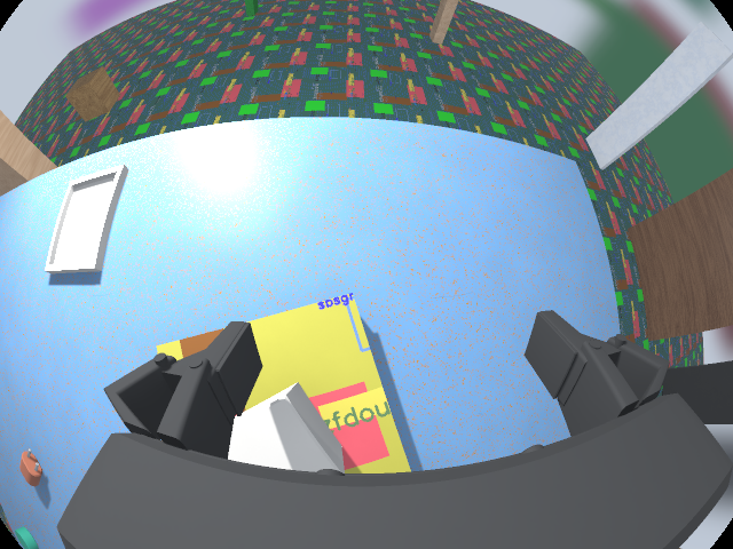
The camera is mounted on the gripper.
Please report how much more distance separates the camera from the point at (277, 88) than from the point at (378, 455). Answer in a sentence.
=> Behind the point at (378, 455), at a greater camera distance, sits the point at (277, 88), by 43.9 in.
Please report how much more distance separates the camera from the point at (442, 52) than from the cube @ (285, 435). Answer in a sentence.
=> Behind the cube @ (285, 435), at a greater camera distance, sits the point at (442, 52), by 58.4 in.
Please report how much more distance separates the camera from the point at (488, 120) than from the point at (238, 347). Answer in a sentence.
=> Behind the point at (238, 347), at a greater camera distance, sits the point at (488, 120), by 51.6 in.
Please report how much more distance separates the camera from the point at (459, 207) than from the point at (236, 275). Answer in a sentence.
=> Behind the point at (236, 275), at a greater camera distance, sits the point at (459, 207), by 1.5 in.
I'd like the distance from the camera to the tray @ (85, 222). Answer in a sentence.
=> In this image, the depth of the tray @ (85, 222) is roughly 6.6 in.
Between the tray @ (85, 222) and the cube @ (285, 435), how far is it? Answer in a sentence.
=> As the crow flies, the cube @ (285, 435) to the tray @ (85, 222) is 11.2 in.
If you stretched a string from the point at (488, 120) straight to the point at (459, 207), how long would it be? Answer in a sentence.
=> distance from the point at (488, 120) to the point at (459, 207) is roughly 63.9 in
